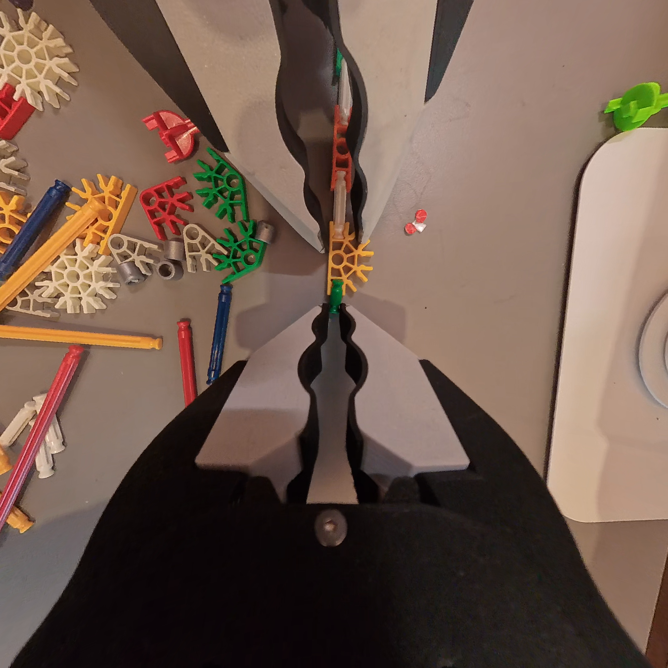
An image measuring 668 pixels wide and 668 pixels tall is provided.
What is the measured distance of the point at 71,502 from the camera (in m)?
0.16

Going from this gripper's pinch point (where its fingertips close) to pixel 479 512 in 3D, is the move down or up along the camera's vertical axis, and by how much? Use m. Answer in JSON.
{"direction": "down", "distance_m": 0.050}

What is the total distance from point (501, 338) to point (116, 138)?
229 millimetres

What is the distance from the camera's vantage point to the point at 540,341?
164 millimetres

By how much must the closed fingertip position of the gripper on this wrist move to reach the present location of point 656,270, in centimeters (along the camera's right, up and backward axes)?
(17.9, 2.0, -0.4)

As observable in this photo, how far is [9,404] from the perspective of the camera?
154mm

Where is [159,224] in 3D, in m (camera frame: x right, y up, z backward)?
(-0.090, 0.056, -0.144)

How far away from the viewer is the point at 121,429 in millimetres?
160

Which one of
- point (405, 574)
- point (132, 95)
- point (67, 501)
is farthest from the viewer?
point (67, 501)

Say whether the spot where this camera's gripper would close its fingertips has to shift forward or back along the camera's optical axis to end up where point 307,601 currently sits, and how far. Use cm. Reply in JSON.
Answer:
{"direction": "back", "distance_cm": 11.1}

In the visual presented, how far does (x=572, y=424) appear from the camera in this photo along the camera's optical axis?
16.8cm

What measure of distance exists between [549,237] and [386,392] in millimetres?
146

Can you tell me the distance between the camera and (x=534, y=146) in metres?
0.15

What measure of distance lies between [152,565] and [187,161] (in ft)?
0.54

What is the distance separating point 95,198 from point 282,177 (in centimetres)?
10.0

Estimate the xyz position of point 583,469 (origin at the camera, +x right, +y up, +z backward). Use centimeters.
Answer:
(15.3, -8.3, -17.2)

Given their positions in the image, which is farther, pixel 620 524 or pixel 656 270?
pixel 620 524

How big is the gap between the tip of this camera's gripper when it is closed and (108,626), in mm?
130

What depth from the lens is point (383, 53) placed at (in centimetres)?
7.6

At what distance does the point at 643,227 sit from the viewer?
15.3cm

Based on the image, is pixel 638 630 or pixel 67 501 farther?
pixel 638 630

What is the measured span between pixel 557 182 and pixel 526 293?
60 mm

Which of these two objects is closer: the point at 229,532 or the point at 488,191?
the point at 229,532

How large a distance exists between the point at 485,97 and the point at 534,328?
0.13m

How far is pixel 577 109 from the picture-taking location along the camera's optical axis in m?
0.15

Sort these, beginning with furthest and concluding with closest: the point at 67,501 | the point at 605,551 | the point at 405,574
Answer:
the point at 605,551 → the point at 67,501 → the point at 405,574

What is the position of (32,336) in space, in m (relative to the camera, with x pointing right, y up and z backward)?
(-0.150, -0.001, -0.140)
